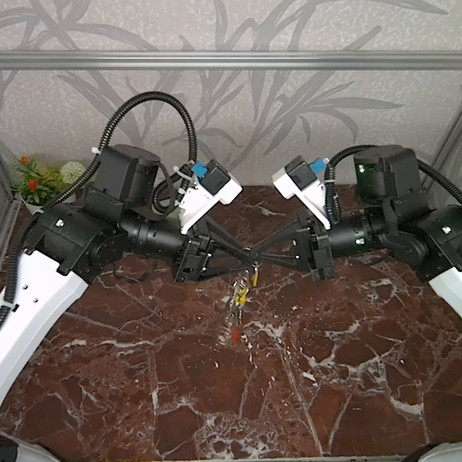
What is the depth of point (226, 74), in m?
1.014
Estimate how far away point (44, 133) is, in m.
1.125
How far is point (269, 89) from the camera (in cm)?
104.5
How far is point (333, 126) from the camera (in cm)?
112.6
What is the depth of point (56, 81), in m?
1.022
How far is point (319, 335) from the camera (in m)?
0.954
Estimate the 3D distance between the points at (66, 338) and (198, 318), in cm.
28.8
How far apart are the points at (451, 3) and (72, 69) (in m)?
0.817
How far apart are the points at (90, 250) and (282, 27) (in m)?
0.715
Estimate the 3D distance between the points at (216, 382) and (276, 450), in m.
0.164
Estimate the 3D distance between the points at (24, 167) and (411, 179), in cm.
84.0
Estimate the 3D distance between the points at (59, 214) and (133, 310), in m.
0.559
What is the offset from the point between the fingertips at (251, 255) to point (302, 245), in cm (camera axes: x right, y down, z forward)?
6.4, -1.4, -2.6
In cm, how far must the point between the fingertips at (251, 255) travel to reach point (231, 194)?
10.4
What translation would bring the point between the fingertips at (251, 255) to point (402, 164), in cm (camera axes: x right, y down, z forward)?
15.9, -10.9, -9.5
